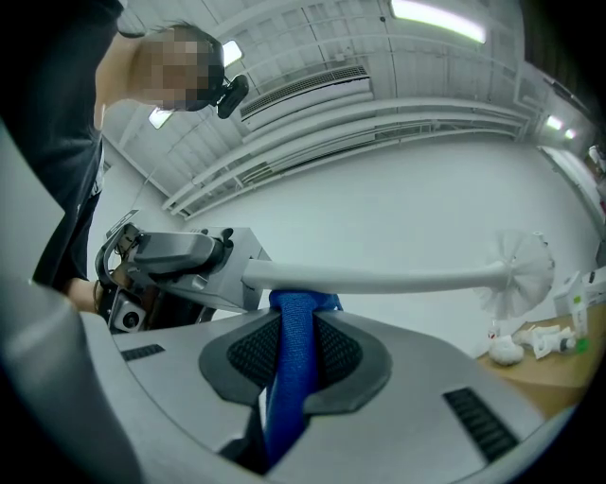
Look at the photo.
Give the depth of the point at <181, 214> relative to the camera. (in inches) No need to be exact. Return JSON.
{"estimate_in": 80}
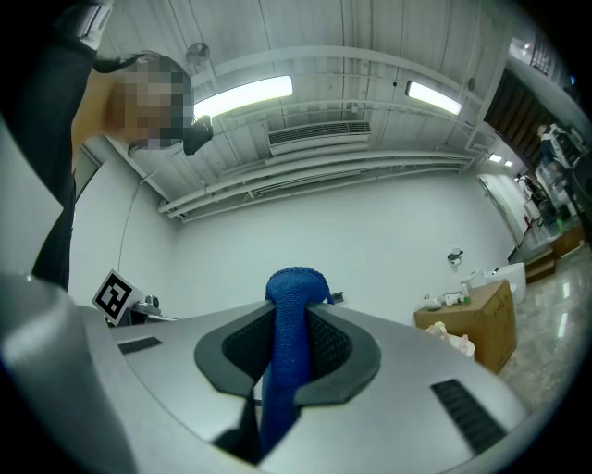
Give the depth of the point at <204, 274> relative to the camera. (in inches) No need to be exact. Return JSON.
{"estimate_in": 66}
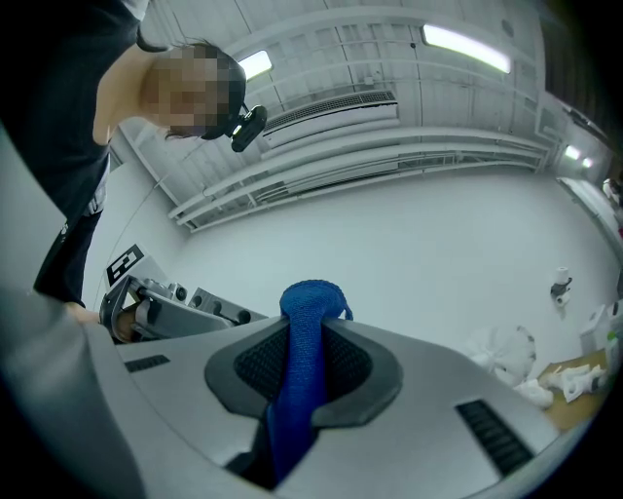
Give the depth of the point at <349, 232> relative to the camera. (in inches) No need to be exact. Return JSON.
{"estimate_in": 45}
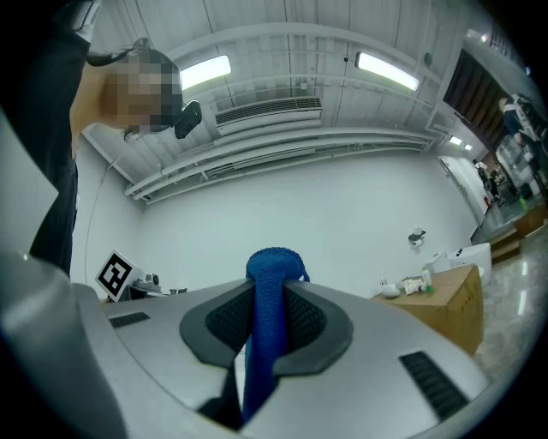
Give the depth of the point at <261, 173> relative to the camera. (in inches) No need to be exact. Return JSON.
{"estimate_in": 74}
